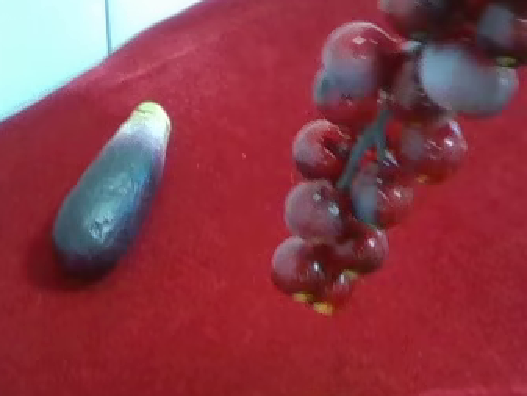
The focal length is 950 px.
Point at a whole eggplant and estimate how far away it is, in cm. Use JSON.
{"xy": [108, 199], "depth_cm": 53.0}
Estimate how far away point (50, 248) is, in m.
0.550
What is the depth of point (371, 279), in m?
0.549
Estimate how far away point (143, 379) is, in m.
0.489
